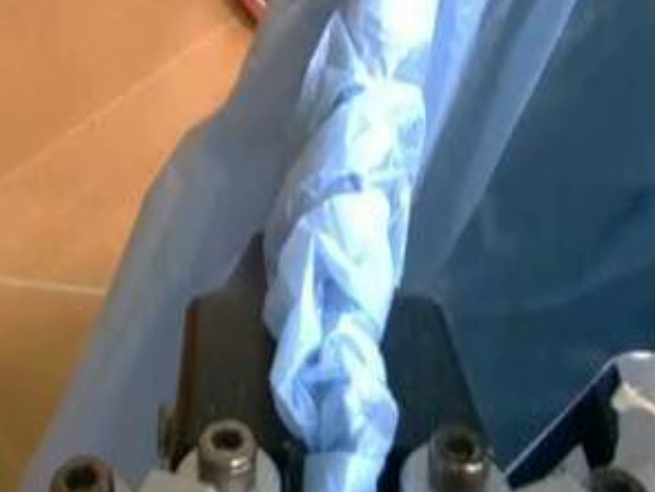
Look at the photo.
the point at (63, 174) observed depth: 55.8 cm.
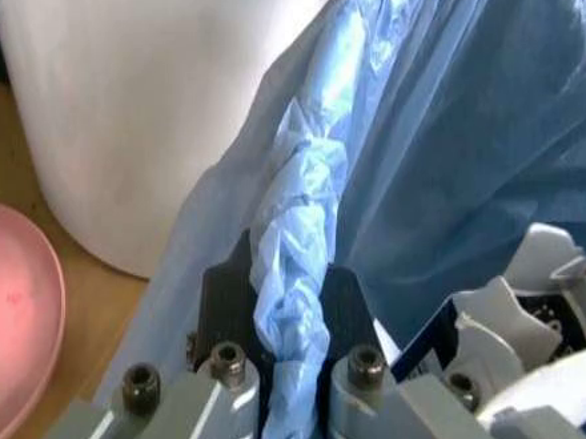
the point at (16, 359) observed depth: 37.5 cm.
